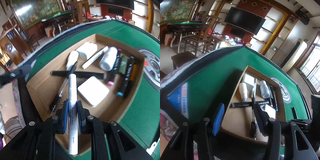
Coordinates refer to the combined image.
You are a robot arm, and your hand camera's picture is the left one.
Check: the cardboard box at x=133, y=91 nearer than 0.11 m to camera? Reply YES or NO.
NO
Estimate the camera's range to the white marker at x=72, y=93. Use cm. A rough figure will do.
It's roughly 12 cm from the lens.
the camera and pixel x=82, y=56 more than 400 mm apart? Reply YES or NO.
NO
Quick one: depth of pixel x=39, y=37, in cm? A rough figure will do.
Around 224 cm.
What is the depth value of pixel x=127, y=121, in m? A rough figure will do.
0.12 m from the camera.
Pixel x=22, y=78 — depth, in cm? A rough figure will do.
Roughly 23 cm.
